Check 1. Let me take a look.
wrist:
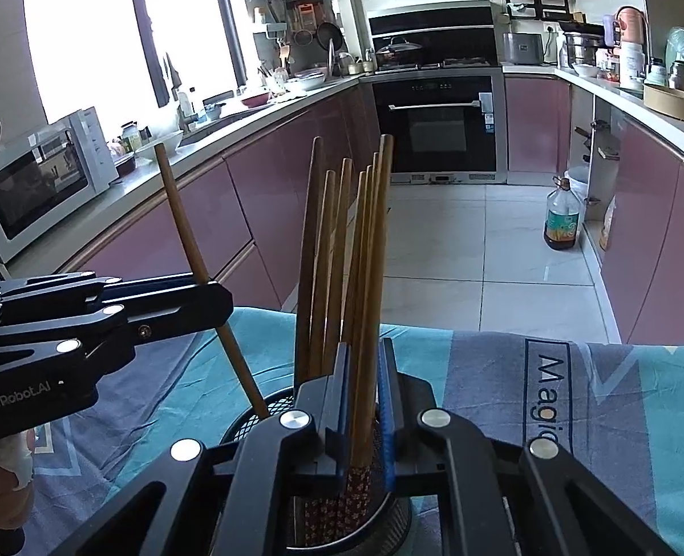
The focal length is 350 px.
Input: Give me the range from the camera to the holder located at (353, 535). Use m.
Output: The depth is 0.10 meters.
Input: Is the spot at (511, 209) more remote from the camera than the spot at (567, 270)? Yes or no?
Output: yes
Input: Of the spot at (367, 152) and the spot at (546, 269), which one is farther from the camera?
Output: The spot at (367, 152), it's more distant.
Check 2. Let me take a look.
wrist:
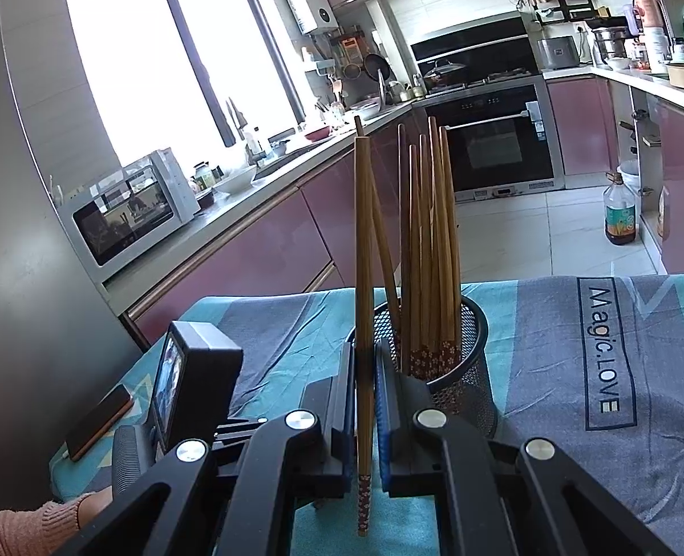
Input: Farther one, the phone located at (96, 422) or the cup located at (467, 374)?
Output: The farther one is the phone.
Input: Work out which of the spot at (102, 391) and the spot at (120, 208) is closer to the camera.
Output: Should be the spot at (102, 391).
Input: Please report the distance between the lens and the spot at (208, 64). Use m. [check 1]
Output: Maybe 1.68 meters.
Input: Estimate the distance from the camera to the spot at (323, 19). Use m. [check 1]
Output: Its depth is about 2.09 meters.
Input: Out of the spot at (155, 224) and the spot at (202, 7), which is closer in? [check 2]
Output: It looks like the spot at (155, 224) is nearer.
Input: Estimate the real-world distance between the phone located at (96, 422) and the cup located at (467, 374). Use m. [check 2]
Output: I'd say 0.49 meters.
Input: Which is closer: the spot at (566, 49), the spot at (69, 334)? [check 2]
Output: I'd say the spot at (69, 334).
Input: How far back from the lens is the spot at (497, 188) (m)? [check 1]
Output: The depth is 2.00 meters.
